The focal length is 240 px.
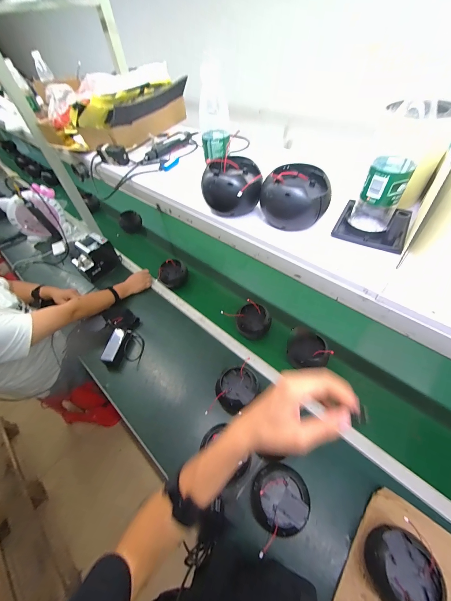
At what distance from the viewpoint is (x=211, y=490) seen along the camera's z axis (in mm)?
307

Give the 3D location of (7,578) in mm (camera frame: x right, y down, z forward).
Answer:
(-948, 1211, 1036)

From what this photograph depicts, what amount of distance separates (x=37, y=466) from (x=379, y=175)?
194.8cm

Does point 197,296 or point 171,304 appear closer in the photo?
point 171,304

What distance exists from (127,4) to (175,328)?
48.69 inches

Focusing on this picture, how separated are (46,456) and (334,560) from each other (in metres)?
1.52

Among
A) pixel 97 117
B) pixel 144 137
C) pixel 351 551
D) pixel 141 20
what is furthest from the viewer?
pixel 141 20

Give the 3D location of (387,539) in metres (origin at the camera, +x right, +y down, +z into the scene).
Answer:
(0.328, 0.485, 0.482)

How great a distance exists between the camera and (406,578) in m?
0.45

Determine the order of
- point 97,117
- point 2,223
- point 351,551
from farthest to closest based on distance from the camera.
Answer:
point 2,223 > point 97,117 > point 351,551

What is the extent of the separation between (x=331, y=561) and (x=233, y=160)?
2.937 ft

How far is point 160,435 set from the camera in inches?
28.21

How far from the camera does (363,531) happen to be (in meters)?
0.54

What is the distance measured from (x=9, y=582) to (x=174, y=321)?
1.35 meters

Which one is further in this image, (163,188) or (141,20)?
(141,20)

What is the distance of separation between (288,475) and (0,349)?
91.5cm

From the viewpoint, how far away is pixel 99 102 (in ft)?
2.27

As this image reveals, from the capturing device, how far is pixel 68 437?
1.39 metres

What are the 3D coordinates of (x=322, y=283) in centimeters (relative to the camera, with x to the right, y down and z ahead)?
(17.7, -3.1, 43.4)

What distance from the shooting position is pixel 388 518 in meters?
0.54

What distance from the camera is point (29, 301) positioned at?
1080mm

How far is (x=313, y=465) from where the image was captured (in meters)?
0.64

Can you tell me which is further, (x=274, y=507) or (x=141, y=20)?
(x=141, y=20)
